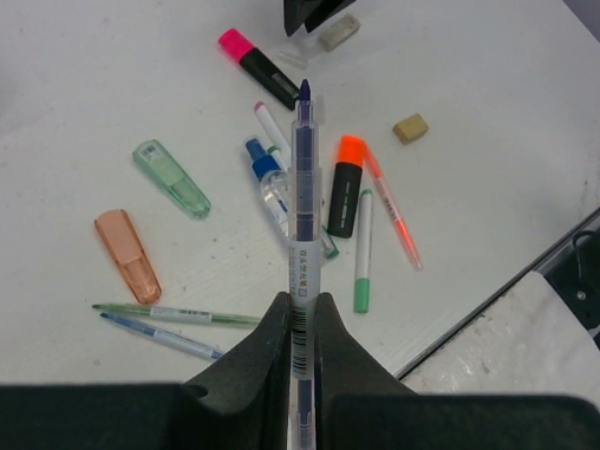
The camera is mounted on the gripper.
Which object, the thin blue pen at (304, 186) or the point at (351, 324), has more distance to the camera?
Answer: the point at (351, 324)
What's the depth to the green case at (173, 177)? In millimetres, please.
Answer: 414 millimetres
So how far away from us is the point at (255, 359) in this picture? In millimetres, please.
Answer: 94 millimetres
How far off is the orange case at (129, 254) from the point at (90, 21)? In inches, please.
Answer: 9.9 inches
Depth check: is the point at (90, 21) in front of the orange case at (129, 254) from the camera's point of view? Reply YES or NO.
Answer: NO
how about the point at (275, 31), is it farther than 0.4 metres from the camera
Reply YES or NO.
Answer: YES
